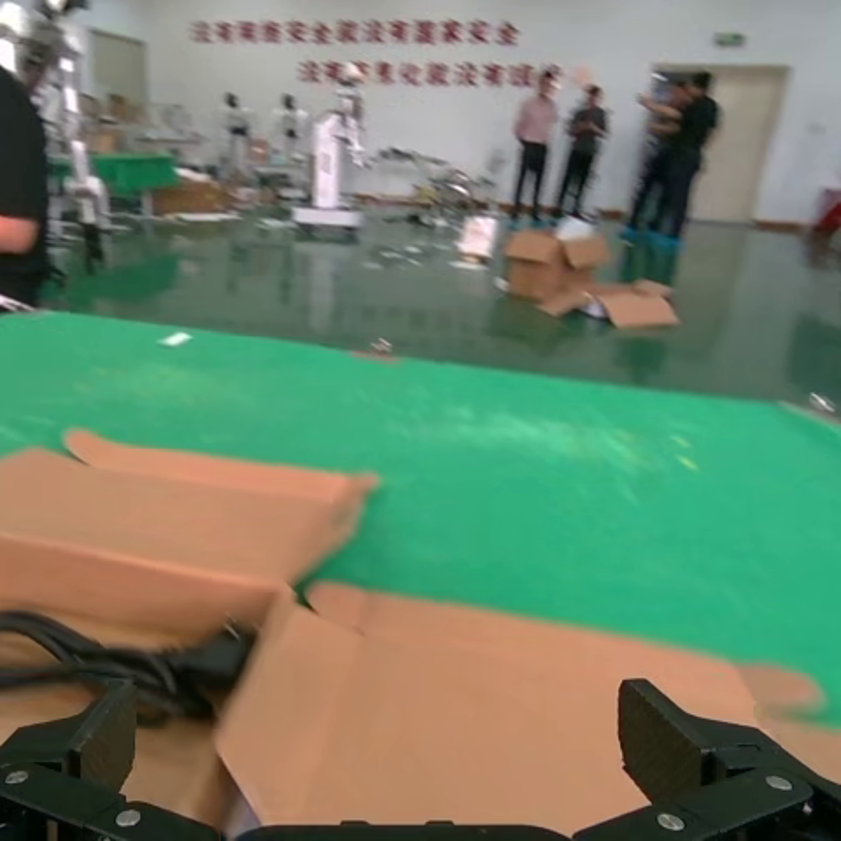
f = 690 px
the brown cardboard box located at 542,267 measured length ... 0.50 m
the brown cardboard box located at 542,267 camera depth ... 3.88 m
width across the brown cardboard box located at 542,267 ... 0.30 m
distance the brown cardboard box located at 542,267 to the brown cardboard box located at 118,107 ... 4.63 m
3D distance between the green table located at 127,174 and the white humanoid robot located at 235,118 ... 1.28 m
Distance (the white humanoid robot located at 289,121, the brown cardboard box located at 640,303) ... 4.26 m
